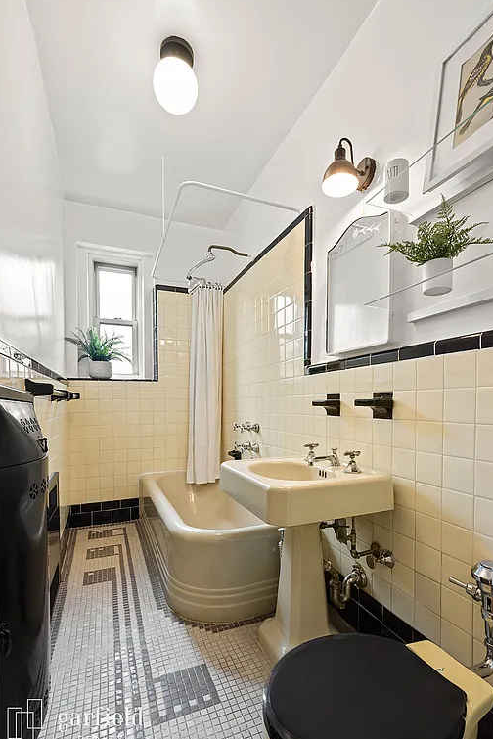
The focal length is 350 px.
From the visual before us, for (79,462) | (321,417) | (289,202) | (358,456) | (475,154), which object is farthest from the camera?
(79,462)

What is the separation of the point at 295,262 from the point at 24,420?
164cm

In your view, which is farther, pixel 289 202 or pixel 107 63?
pixel 289 202

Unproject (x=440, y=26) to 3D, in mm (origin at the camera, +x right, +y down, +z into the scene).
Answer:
(658, -1157, 1223)

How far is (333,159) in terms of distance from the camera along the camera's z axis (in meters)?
1.82

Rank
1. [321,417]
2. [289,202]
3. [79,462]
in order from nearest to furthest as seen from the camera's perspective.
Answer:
[321,417] < [289,202] < [79,462]

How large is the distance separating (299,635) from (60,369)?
2.24 m

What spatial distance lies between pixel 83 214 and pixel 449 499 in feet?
10.7

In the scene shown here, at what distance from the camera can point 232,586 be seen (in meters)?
1.64

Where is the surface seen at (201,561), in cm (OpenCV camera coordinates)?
(-21, 90, 165)

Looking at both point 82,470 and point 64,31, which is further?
point 82,470

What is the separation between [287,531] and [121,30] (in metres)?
2.31

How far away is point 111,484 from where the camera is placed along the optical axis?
2.95 meters

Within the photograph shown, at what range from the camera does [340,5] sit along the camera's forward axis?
60.9 inches

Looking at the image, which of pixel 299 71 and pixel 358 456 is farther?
pixel 299 71

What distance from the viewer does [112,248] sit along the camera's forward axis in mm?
3117

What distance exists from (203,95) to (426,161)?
4.52 feet

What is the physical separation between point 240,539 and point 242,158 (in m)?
2.41

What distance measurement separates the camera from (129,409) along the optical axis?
3.04 meters

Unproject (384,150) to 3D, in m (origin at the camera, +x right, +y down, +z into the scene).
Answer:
(0.57, -0.89, 1.46)

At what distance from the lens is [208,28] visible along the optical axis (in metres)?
1.63

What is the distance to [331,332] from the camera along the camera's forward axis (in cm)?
173

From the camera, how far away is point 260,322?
2.55 m
